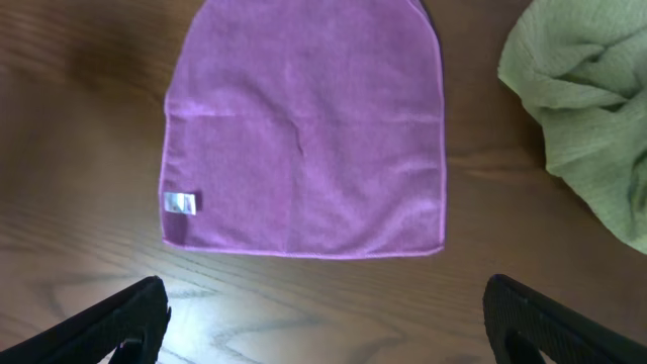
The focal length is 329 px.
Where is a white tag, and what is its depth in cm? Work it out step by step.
Location: (181, 203)
Edge pixels: (164, 203), (195, 203)
Apparent size = 195 − 164 = 31 px
Physical size ≈ 3.4 cm
Depth = focal length × physical size ÷ apparent size = 329 × 3.4 ÷ 31 = 36.1 cm
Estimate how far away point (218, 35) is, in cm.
36.4
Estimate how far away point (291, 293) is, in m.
0.337
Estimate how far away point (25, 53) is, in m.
0.368
